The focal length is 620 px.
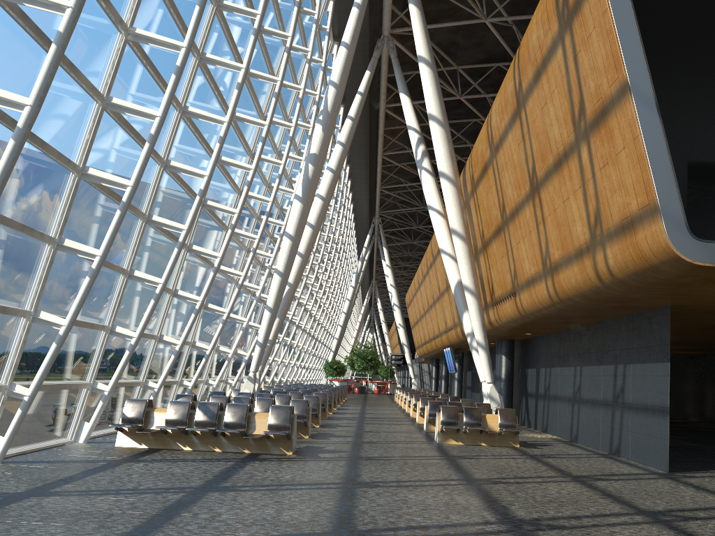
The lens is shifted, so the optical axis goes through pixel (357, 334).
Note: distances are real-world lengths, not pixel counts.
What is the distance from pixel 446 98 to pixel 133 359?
22.7 metres

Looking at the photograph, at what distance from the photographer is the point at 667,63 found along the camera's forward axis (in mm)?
12922

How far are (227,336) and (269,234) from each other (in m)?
4.16

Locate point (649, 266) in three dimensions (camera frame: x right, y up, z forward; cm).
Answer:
(401, 94, 846)

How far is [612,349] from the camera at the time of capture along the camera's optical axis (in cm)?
1385

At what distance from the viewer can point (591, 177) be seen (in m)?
9.46

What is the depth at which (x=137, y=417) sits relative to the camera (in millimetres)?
11309

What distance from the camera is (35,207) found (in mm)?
8408

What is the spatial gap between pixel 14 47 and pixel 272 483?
6135mm

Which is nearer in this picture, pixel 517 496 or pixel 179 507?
pixel 179 507

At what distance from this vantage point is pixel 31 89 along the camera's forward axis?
7624 millimetres

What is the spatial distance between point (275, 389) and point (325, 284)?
1366 cm

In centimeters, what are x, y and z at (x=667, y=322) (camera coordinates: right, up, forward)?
(569, 22, 1132)

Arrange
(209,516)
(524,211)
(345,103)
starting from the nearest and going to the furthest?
(209,516) → (524,211) → (345,103)

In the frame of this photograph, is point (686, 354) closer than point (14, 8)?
No

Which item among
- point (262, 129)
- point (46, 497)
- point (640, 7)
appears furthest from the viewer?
point (262, 129)

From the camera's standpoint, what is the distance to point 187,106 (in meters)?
11.9

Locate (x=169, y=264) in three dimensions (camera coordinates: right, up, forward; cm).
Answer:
(-357, 134, 1169)

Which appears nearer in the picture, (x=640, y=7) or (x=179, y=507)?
(x=179, y=507)

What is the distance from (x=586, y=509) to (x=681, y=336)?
40.1 feet

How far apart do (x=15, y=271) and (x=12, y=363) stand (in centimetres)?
143

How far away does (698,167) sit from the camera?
554 inches

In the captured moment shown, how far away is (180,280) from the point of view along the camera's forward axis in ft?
48.8
